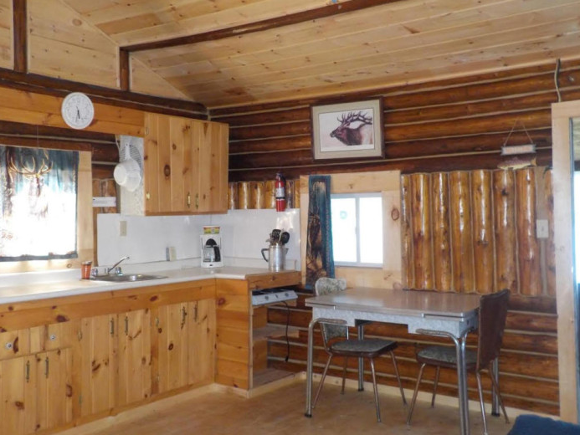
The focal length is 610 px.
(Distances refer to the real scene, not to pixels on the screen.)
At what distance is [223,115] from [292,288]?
1.81 m

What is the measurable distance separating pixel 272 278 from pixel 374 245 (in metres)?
0.91

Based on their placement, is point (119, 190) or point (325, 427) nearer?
point (325, 427)

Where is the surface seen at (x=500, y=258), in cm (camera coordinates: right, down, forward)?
(153, 30, 445)

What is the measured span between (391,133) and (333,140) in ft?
1.71

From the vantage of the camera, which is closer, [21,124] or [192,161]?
[21,124]

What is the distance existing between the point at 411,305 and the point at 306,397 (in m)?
1.17

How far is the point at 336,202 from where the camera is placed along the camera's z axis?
5389 mm

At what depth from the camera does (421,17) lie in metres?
3.98

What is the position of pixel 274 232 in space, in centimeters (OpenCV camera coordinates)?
(-13, 13, 544)

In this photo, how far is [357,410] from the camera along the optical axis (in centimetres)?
459

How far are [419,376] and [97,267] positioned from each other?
8.53 feet

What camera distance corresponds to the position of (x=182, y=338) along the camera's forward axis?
189 inches

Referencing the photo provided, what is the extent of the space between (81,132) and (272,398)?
260 centimetres

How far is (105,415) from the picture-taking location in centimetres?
429

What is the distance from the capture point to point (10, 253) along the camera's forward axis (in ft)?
14.1

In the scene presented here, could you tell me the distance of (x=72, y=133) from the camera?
4712mm

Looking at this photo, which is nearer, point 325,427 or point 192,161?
point 325,427

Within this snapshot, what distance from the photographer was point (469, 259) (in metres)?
4.57

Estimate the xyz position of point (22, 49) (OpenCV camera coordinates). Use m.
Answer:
(-1.91, -1.20, 4.36)

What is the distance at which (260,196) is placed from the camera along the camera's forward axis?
18.8ft
